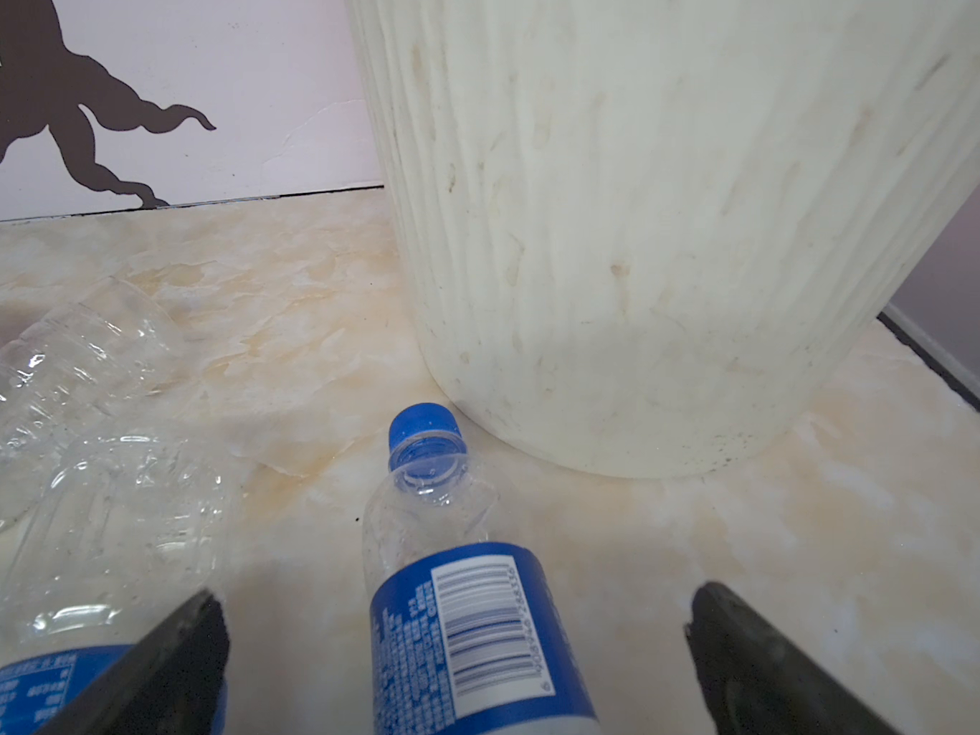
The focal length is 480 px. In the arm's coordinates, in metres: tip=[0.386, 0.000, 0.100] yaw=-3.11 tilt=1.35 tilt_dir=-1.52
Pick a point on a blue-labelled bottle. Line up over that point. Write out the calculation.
Blue-labelled bottle: pixel (480, 644)
Going straight down, the gripper lands at: (470, 685)
Gap right in the image ≈ 0.002 m
Gap up in the image ≈ 0.008 m
Image right, in the arm's axes = (cos(yaw), sin(yaw)) = (cos(-3.11), sin(-3.11)) = (-1.000, -0.032)
Image up, in the arm's axes = (-sin(yaw), cos(yaw)) = (0.032, -1.000)
Move = gap right · image right + gap up · image up = 0.002 · (-1.000, -0.032) + 0.008 · (0.032, -1.000) = (-0.002, -0.008) m
Goal = tip + move = (0.386, 0.000) + (-0.002, -0.008) = (0.384, -0.008) m
Distance to move = √((-0.002)² + (-0.008)²) = 0.008 m
Lined up to begin with (within 0.02 m)? 0.008 < 0.02, so yes
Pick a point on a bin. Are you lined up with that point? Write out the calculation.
Bin: pixel (644, 190)
Going straight down, the gripper lands at: (470, 685)
Gap right in the image ≈ 0.049 m
Gap up in the image ≈ 0.077 m
Image right, in the arm's axes = (cos(yaw), sin(yaw)) = (cos(-3.11), sin(-3.11)) = (-1.000, -0.032)
Image up, in the arm's axes = (-sin(yaw), cos(yaw)) = (0.032, -1.000)
Move = gap right · image right + gap up · image up = 0.049 · (-1.000, -0.032) + 0.077 · (0.032, -1.000) = (-0.047, -0.079) m
Goal = tip + move = (0.386, 0.000) + (-0.047, -0.079) = (0.339, -0.079) m
Distance to move = √((-0.047)² + (-0.079)²) = 0.092 m
Lined up (within 0.02 m)? 0.092 ≥ 0.02, so no
